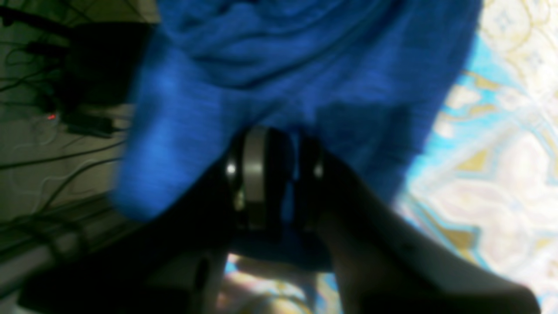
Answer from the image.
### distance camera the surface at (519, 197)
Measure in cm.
The surface at (519, 197) sits 14 cm from the camera.

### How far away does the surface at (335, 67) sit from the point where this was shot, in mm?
Along the camera's viewing axis, the surface at (335, 67) is 110 mm out.

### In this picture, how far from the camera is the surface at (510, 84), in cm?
Looking through the camera, the surface at (510, 84) is about 13 cm away.

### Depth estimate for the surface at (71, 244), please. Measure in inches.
The distance from the camera to the surface at (71, 244) is 6 in.

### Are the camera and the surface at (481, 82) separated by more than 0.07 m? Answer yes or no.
Yes

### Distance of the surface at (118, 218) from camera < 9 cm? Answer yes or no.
No

